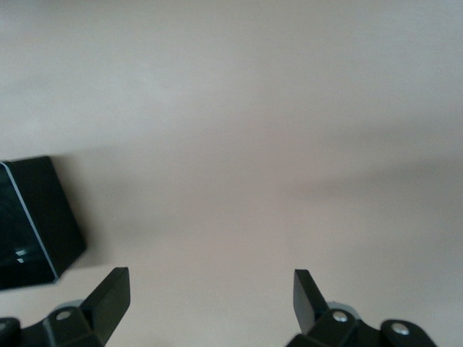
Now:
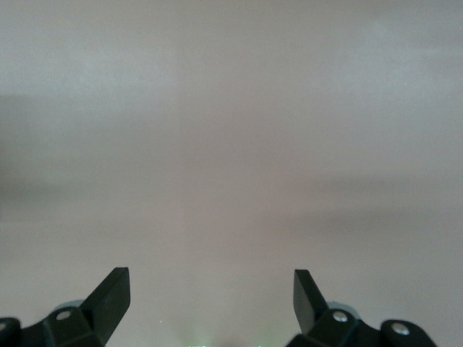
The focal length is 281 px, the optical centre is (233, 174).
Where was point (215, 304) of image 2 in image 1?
hidden
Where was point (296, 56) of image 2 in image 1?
[400, 44]
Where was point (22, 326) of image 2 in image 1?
on the gripper
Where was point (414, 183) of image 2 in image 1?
out of view
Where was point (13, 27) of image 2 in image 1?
[95, 80]
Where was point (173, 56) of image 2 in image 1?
[256, 74]
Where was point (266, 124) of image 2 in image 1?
[370, 130]
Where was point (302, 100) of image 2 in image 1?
[411, 95]
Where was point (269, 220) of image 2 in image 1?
[384, 235]
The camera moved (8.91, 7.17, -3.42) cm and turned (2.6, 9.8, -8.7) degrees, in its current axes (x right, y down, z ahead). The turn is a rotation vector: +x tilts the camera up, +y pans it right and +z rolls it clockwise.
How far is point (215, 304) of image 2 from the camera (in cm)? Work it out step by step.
Match in image 1: hidden, so can't triangulate
Depth ≈ 59.8 cm
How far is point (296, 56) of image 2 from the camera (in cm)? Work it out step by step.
Match in image 1: (400, 44)
Lens distortion: small
Without the rotation = (400, 44) rotated by (-2.6, -9.8, 8.7) degrees = (353, 90)
Shift in x = 353 - 296 = 57 px
Pixels from centre = 353 - 233 = 120 px
Depth = (focal length · move right - pixels from centre · move ahead) / shift = (281 · 8.91 - 120 · (-3.42)) / 57 = (2503.71 - (-410.4)) / 57 = 2914.11 / 57 = 51.1 cm
